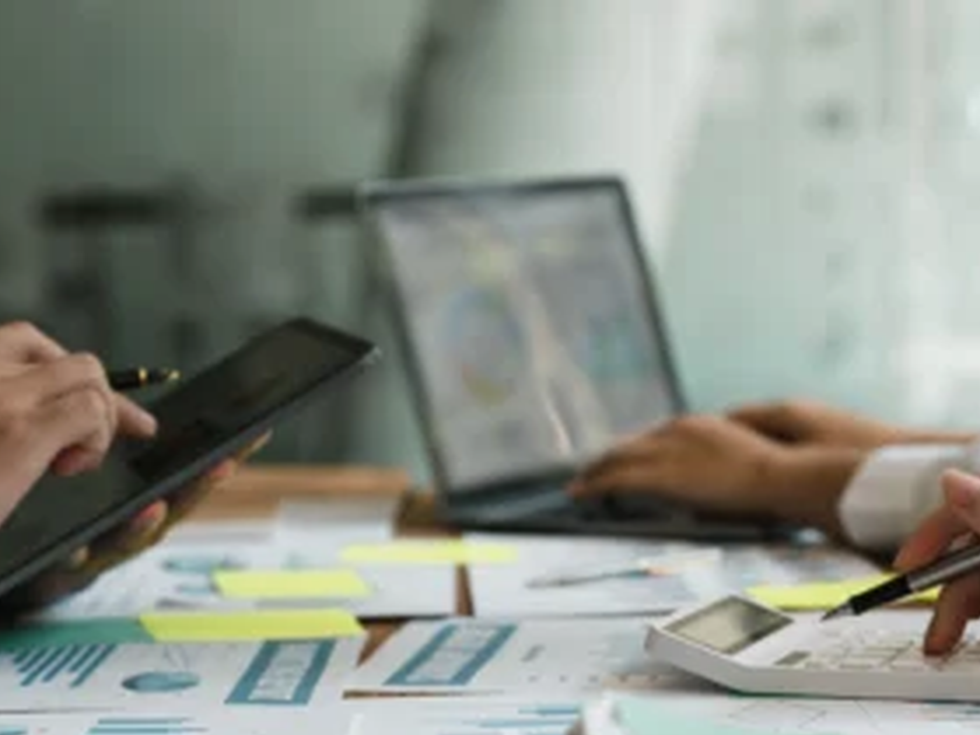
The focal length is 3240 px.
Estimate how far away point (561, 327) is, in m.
1.77
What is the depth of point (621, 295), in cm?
183.5
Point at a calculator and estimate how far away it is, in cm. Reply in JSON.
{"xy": [859, 656], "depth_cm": 114.3}
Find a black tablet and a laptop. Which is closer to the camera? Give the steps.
Black tablet: pixel (138, 470), depth ≈ 132.8 cm
Laptop: pixel (530, 348), depth ≈ 174.3 cm
Depths: 132.8 < 174.3
Answer: black tablet
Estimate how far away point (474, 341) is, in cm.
171.0
